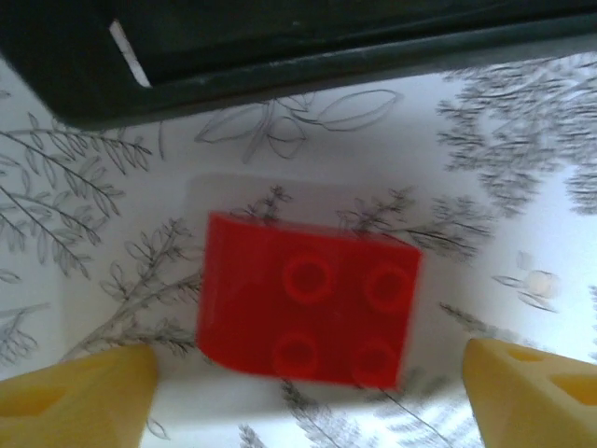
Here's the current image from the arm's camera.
The alignment correction needed for the black container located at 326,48 in the gripper's frame is 0.2 cm right and 7.2 cm up.
The red lego is located 2.5 cm from the end effector's fingertips.
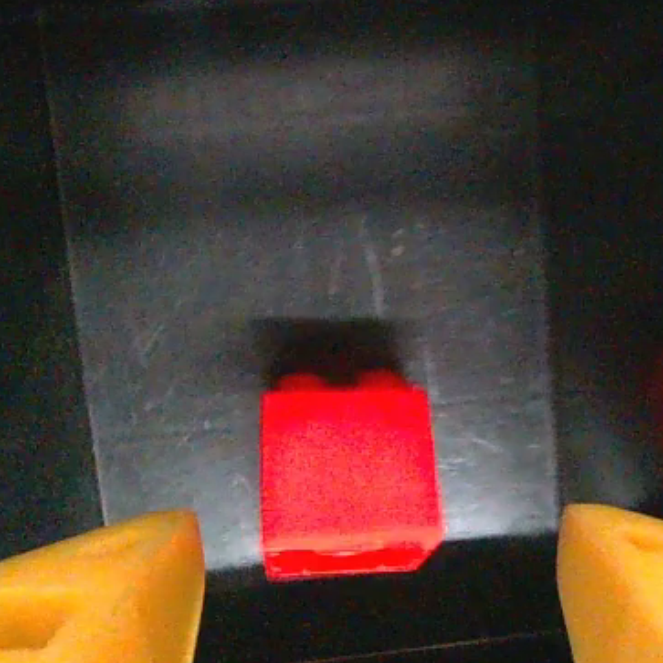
The red lego located at 347,470 is located 3.4 cm from the end effector's fingertips.
